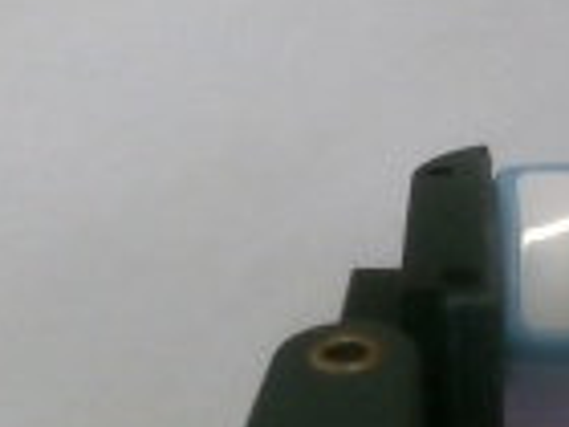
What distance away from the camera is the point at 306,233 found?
20.9cm

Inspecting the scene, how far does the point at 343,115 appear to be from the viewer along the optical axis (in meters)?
0.231

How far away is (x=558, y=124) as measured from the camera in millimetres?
224

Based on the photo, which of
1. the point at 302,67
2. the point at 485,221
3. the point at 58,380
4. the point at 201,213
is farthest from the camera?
the point at 302,67

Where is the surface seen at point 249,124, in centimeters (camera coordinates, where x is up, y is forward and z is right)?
(2.2, 23.2, -0.7)

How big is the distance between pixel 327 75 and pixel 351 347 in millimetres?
166

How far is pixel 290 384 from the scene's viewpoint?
0.075 meters

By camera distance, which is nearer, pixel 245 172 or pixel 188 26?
pixel 245 172

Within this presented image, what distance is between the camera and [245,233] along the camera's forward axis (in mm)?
210

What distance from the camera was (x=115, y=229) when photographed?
214 mm

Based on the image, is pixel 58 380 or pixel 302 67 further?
pixel 302 67

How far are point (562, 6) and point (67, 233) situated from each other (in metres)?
0.148

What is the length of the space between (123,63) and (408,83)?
7.3cm

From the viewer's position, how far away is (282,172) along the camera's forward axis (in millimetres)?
221

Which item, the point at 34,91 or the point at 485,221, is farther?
the point at 34,91

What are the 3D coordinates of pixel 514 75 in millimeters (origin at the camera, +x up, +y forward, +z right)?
(38, 236, 62)

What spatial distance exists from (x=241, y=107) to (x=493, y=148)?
6.4 cm

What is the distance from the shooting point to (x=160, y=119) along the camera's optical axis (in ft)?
0.770

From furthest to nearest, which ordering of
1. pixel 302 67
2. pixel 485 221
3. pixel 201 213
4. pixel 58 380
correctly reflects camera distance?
pixel 302 67, pixel 201 213, pixel 58 380, pixel 485 221

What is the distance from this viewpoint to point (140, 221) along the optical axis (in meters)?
0.215

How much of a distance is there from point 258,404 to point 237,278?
0.426 ft

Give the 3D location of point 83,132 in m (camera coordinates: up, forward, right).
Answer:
(0.019, 0.234, -0.046)

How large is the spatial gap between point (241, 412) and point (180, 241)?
0.046 m
